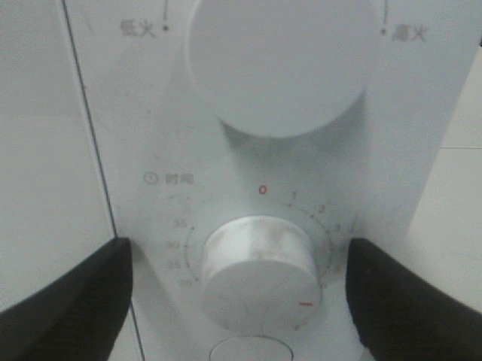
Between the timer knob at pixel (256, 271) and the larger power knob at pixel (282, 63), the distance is 2.4 inches.
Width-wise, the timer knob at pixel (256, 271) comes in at 1.3 inches.
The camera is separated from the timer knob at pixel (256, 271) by 4.2 inches.
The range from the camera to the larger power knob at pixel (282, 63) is 2.8 inches.
